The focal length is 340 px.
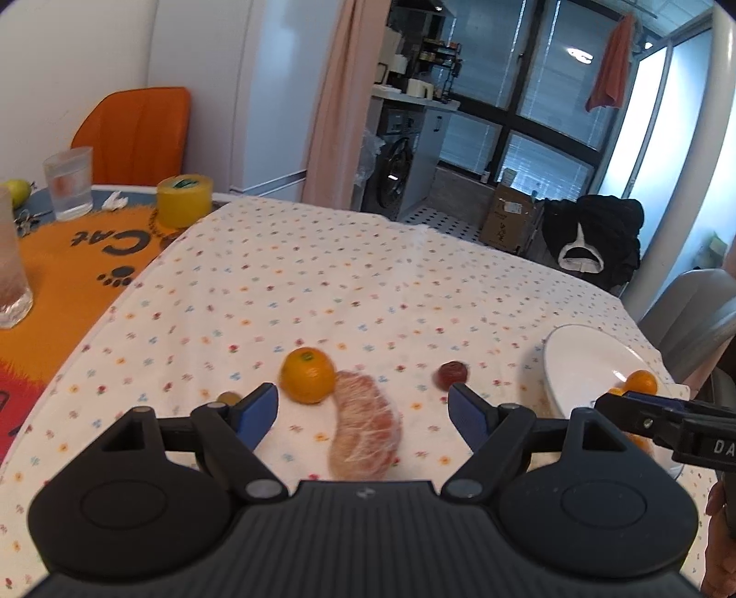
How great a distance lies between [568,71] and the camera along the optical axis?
181.0 centimetres

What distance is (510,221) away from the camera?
7.529ft

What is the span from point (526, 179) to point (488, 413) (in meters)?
2.879

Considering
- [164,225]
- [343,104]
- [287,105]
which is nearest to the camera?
[164,225]

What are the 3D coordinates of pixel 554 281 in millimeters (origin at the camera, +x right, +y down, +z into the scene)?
(312, -45, 503)

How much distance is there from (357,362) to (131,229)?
35.3cm

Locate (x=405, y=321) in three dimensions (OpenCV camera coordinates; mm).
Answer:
(39, 13, 338)

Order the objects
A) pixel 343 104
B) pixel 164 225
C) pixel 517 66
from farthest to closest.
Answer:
pixel 517 66 > pixel 343 104 > pixel 164 225

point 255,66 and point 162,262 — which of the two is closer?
point 162,262

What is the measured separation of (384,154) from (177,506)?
1.763 m

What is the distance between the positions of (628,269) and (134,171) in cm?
168.9

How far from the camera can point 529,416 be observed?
0.088 m

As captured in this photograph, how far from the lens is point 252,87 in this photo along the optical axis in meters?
0.720

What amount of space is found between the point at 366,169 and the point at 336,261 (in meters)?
1.217

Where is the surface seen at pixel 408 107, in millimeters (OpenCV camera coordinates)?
(228, -1078, 1606)

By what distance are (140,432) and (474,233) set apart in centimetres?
271.1

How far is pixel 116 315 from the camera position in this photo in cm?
24.6

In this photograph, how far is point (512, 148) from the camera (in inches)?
93.50

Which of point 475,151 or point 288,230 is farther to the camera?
point 475,151

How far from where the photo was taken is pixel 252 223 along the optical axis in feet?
1.403

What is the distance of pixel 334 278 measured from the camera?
368mm

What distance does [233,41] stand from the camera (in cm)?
65.4
